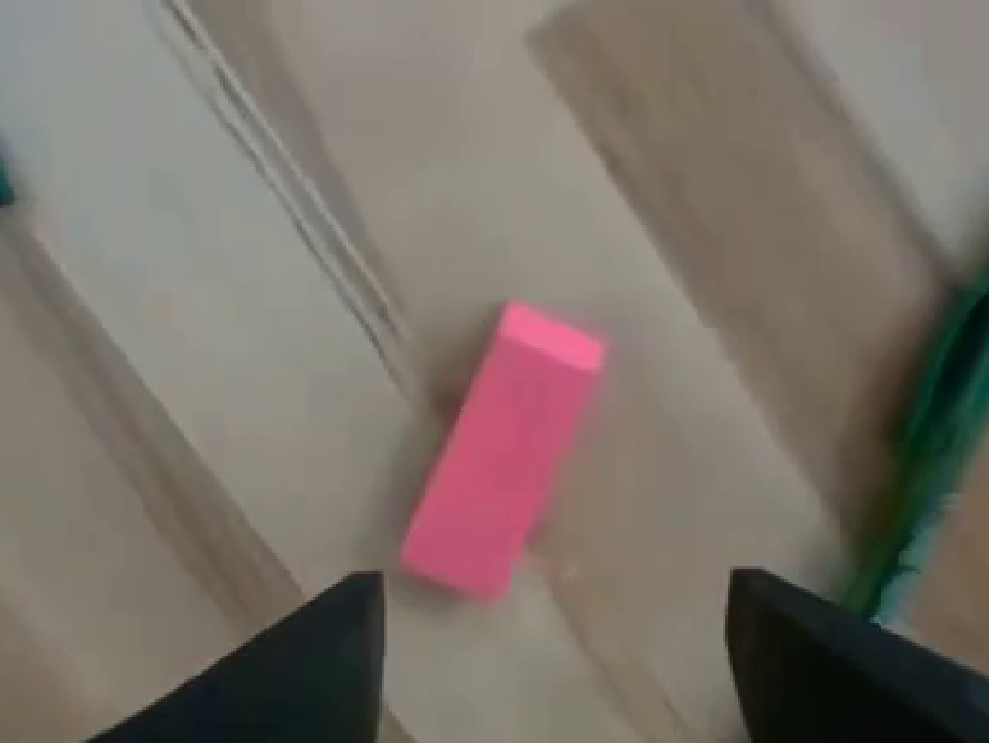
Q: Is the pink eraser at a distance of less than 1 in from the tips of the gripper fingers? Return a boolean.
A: false
